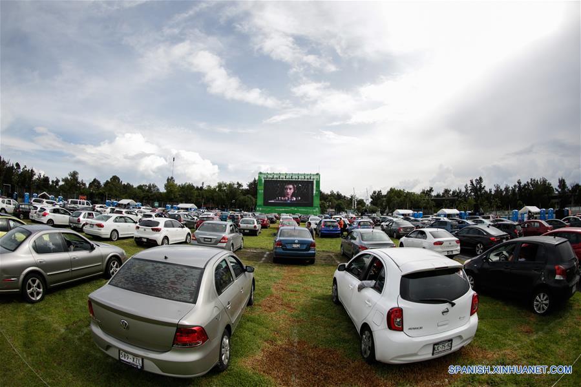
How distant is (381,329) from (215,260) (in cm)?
266

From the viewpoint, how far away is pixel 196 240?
12469mm

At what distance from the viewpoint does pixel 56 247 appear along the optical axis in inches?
262

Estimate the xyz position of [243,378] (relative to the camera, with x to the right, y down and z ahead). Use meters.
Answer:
(-0.63, 2.48, 3.91)

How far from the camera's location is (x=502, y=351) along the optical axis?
477 centimetres

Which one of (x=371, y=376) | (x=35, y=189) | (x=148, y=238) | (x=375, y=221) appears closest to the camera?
(x=371, y=376)

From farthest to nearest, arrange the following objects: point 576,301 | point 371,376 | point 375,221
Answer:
point 375,221, point 576,301, point 371,376

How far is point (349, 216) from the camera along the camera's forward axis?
56812 millimetres

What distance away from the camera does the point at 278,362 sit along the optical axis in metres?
4.38

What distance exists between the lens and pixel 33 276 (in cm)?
604

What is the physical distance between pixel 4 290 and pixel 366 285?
22.4 ft

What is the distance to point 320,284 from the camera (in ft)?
28.8

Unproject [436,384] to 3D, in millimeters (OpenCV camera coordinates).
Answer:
(1955, 2552, 3893)

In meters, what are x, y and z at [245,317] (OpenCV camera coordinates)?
(-0.91, 2.53, 5.93)

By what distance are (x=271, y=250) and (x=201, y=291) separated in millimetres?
12126

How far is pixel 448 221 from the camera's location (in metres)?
21.3

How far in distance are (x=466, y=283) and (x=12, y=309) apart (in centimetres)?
825

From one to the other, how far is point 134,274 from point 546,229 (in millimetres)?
24853

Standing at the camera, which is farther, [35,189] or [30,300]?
[35,189]

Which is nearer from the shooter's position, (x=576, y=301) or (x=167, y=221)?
(x=576, y=301)

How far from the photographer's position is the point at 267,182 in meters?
53.5

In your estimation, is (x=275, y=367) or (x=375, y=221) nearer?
(x=275, y=367)

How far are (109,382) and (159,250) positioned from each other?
1856 mm
